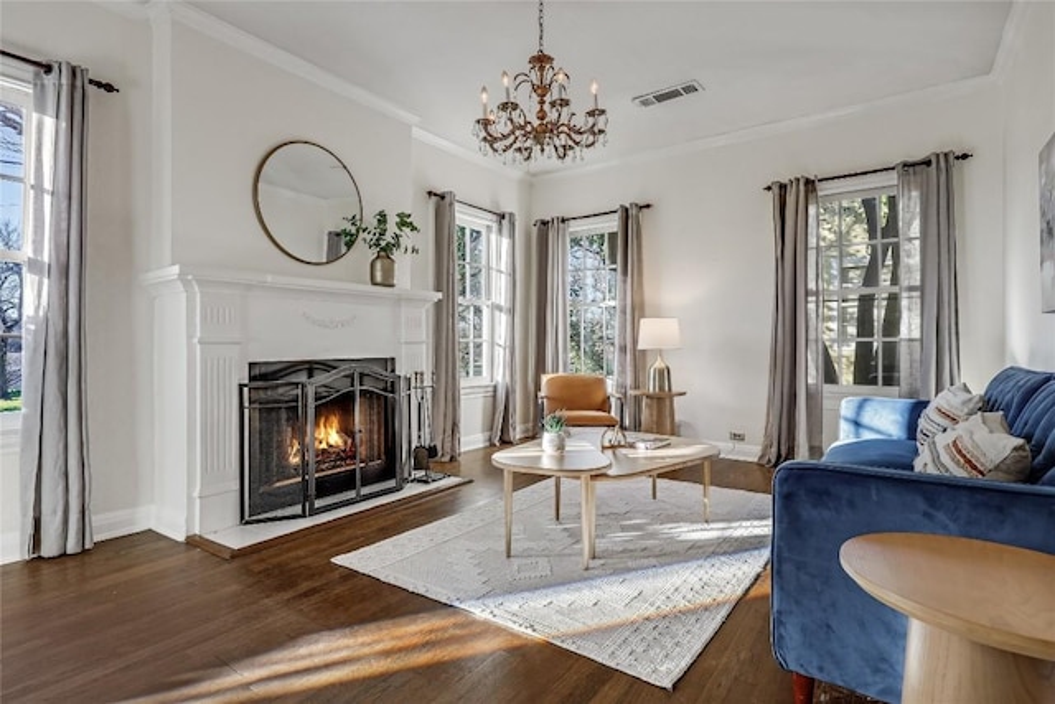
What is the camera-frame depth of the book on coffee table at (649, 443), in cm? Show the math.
Opposite edges: (633, 445), (671, 442)
True size across the line of sight ≈ 22.8 cm
Size in the image = √((671 - 633)² + (445 - 442)²) = 38 px
Focal length ≈ 570 px
Distance from the camera = focal length · true size / size in the image = 570 · 22.8 / 38 = 342.0 cm
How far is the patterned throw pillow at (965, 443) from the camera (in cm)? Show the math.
Opposite edges: (919, 446), (1031, 459)
True size across the line of sight ≈ 34.3 cm
Size in the image = √((1031 - 919)² + (459 - 446)²) = 113 px
Distance from the camera = focal length · true size / size in the image = 570 · 34.3 / 113 = 173.0 cm
